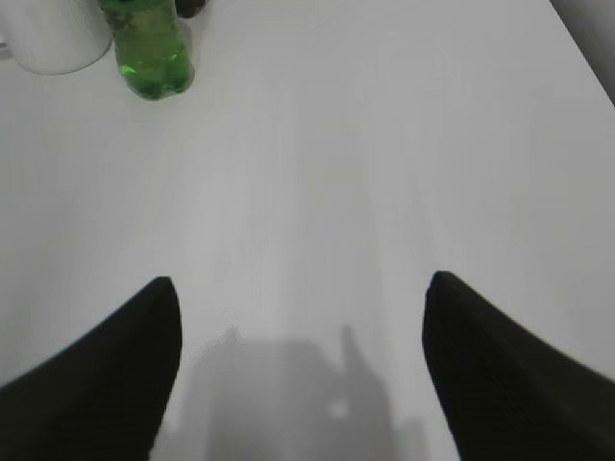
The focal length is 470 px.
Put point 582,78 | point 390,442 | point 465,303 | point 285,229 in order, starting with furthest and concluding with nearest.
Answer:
point 582,78 > point 285,229 > point 390,442 > point 465,303

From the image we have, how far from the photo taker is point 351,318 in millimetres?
293

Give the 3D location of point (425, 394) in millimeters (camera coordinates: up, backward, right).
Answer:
(-103, -268, 65)

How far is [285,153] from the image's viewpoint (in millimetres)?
370

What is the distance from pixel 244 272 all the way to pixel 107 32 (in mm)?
273

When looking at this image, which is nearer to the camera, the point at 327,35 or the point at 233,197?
the point at 233,197

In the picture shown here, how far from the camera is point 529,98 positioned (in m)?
0.40

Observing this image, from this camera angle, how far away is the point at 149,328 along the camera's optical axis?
0.10m

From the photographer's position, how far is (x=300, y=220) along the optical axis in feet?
1.10

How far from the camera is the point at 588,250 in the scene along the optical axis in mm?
321

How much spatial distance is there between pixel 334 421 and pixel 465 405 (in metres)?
0.18

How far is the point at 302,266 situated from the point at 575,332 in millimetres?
172

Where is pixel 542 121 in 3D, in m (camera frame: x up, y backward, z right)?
(0.075, -0.388, 0.190)

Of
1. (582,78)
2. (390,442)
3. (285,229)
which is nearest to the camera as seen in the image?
(390,442)

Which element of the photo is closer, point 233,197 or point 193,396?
point 193,396

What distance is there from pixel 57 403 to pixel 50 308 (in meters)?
0.26

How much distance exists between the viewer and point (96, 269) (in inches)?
12.31

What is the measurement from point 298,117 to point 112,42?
197 mm

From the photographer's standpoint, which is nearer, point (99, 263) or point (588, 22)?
point (99, 263)

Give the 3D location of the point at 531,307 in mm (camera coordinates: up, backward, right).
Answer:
(-59, -297, 139)

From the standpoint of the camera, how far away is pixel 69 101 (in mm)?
404

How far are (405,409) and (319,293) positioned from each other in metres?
0.08

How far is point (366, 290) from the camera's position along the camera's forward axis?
0.998 feet
